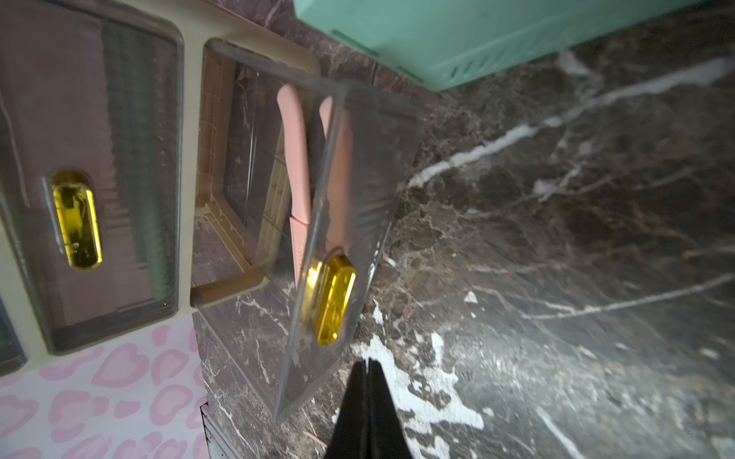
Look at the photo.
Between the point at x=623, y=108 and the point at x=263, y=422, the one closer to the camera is the point at x=623, y=108.
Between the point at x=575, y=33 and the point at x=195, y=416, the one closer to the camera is the point at x=575, y=33.
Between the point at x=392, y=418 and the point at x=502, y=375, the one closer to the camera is the point at x=392, y=418.
